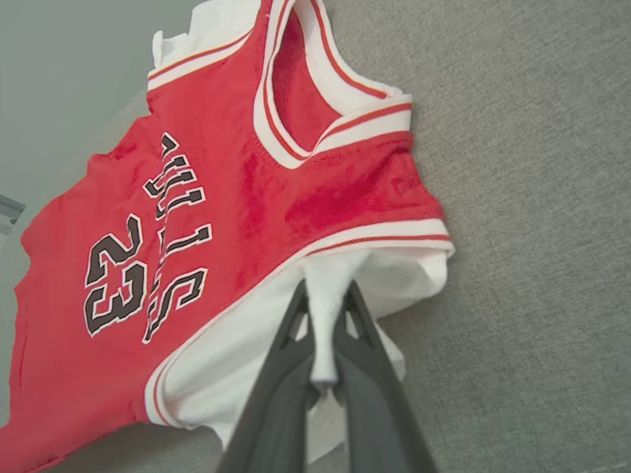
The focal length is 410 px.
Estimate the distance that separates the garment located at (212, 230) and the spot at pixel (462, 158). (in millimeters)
148 millimetres
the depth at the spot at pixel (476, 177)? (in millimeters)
182 millimetres
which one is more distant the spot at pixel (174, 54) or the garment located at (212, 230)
the spot at pixel (174, 54)
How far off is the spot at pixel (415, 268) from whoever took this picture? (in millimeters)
166 millimetres
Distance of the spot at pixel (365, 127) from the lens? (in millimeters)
197 millimetres
